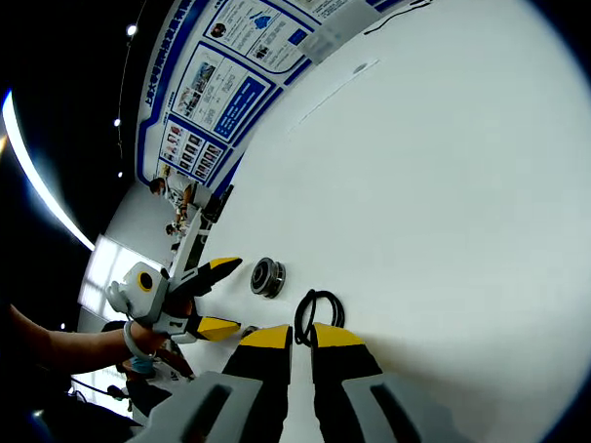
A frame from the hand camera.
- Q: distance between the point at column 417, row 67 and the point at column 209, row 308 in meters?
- about 0.539 m
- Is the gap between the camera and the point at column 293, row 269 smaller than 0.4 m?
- yes
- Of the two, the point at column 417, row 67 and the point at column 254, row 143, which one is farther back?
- the point at column 254, row 143
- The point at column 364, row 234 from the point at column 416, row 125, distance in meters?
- about 0.115 m
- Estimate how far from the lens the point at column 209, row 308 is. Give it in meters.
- about 0.362 m
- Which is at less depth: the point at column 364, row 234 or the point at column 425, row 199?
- the point at column 425, row 199
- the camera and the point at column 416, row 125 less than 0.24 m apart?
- yes
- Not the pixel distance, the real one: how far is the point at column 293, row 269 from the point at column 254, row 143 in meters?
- about 0.800 m
